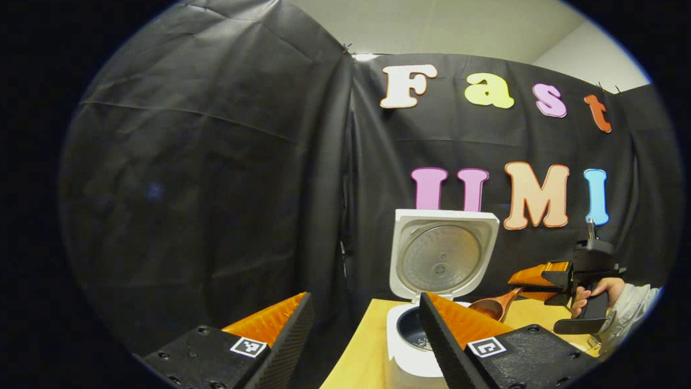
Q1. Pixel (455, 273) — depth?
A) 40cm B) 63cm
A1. A) 40cm

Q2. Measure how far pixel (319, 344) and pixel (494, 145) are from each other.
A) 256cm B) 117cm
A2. B) 117cm

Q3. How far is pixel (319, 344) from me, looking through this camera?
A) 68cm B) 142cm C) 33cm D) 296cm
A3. A) 68cm

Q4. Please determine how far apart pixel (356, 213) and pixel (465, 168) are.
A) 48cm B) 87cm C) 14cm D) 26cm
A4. A) 48cm

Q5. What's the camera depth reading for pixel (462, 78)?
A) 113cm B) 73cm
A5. B) 73cm

